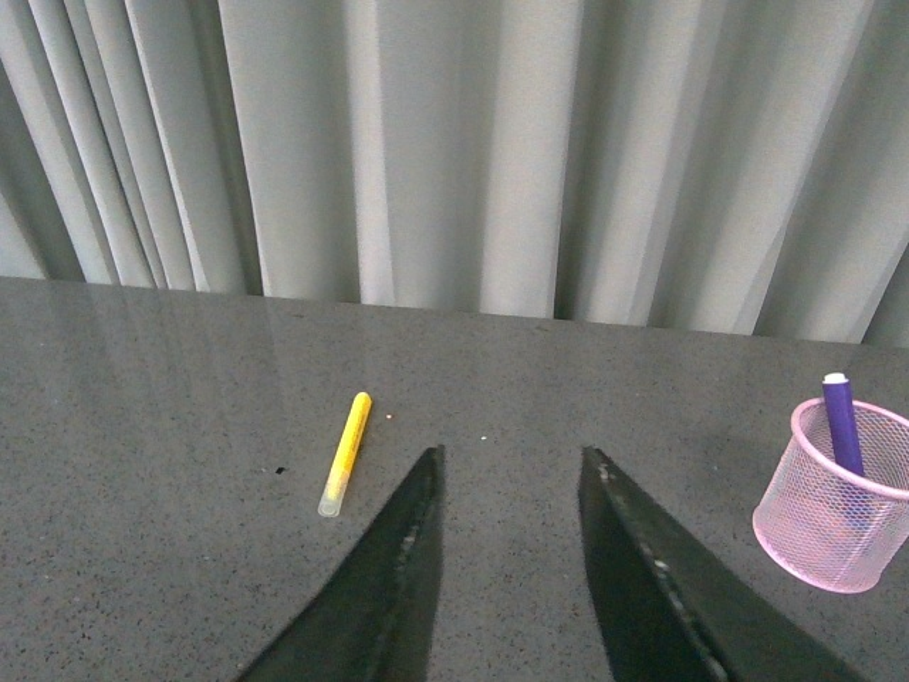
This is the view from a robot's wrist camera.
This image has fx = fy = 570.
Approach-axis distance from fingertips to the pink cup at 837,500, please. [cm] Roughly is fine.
About 17cm along the axis.
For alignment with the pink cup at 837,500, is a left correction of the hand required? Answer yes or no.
no
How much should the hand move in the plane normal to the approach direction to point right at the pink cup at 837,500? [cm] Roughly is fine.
Move 22cm to the right and 18cm down.
